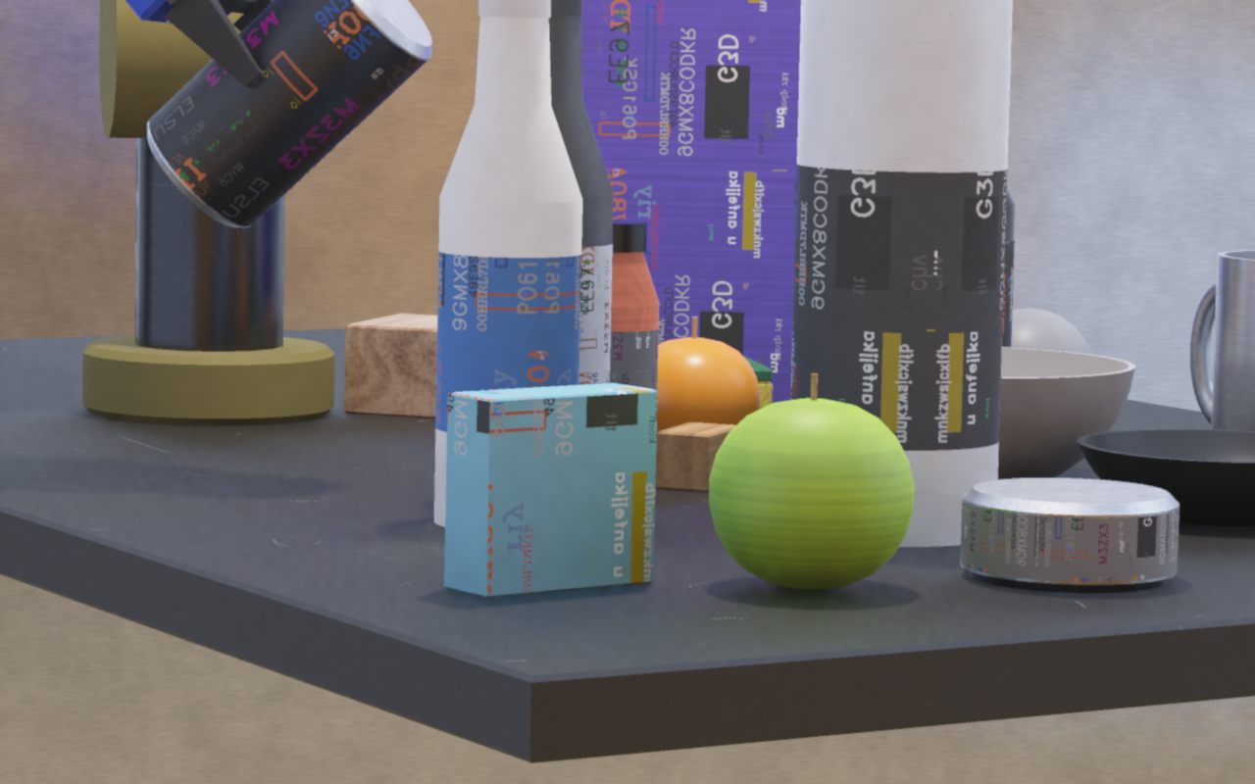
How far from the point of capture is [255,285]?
84.83 inches

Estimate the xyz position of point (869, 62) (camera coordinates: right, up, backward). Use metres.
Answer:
(0.099, 0.135, -1.734)

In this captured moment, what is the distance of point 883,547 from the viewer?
160.9 centimetres

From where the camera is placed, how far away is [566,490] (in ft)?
5.273

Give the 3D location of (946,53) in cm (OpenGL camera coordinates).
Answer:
(13.0, 13.8, -173.2)

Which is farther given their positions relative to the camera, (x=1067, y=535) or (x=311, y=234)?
(x=311, y=234)

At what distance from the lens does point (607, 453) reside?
161.7cm

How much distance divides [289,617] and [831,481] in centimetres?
20.9

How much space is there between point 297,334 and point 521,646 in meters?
1.161

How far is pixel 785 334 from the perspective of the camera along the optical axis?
7.193 feet

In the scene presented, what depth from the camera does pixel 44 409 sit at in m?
2.186

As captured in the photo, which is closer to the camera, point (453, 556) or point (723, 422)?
point (453, 556)

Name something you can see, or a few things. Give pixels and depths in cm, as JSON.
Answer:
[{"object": "box", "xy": [550, 489], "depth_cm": 160.3}, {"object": "bottle", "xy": [508, 229], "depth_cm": 175.4}]

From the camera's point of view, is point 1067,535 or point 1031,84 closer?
point 1067,535

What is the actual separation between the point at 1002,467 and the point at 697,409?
0.515 ft

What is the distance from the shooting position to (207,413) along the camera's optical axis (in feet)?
6.969

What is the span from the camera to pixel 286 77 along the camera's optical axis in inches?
73.33

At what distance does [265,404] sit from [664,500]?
324 mm
